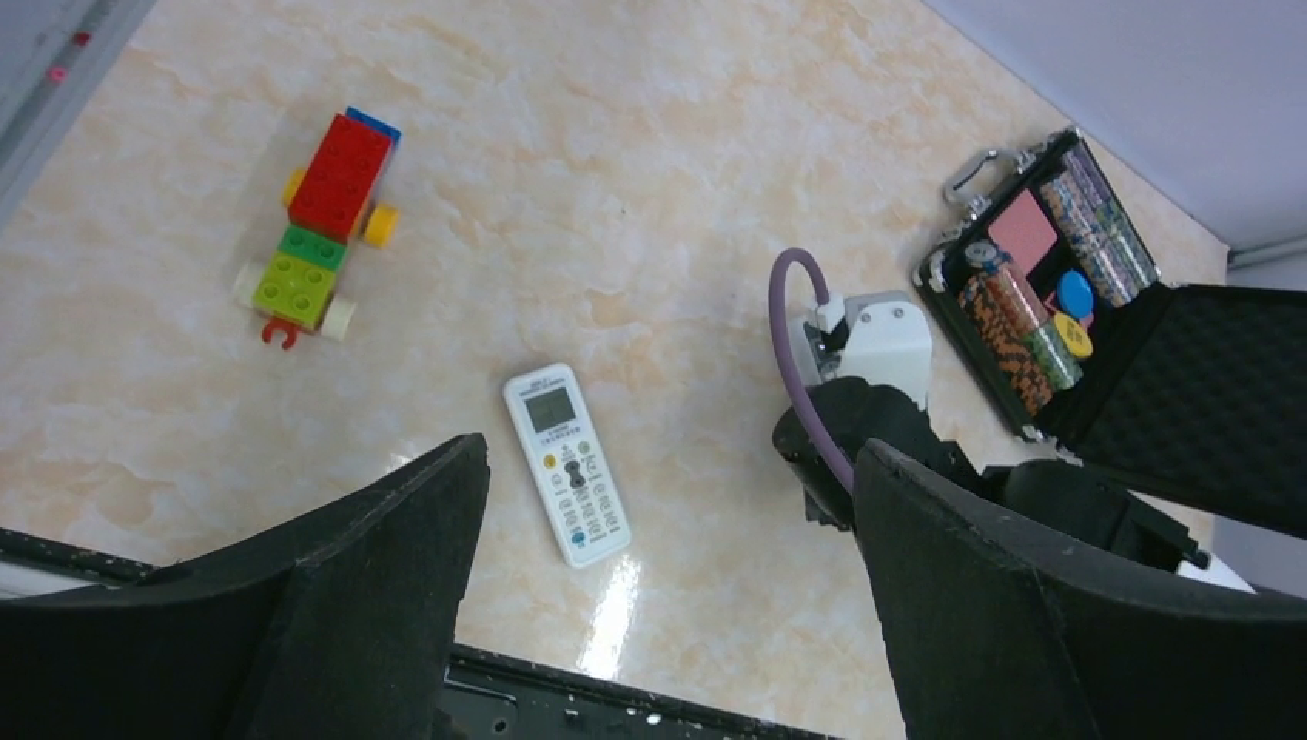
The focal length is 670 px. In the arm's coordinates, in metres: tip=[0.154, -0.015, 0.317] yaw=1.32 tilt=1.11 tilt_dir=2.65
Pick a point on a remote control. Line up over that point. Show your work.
Remote control: pixel (541, 393)
Spot straight below the gripper: (455, 482)
Gap right in the image ≈ 0.047 m
Gap up in the image ≈ 0.057 m
Image right, in the arm's axes = (cos(yaw), sin(yaw)) = (cos(1.32), sin(1.32)) = (0.248, 0.969)
Image up, in the arm's axes = (-sin(yaw), cos(yaw)) = (-0.969, 0.248)
Move = gap right × image right + gap up × image up = 0.047 × (0.248, 0.969) + 0.057 × (-0.969, 0.248) = (-0.044, 0.060) m
Target = tip + move = (0.154, -0.015) + (-0.044, 0.060) = (0.110, 0.045) m
Length of the move = √((-0.044)² + 0.060²) = 0.074 m
Lined up to begin with (within 0.02 m)? 0.074 ≥ 0.02, so no
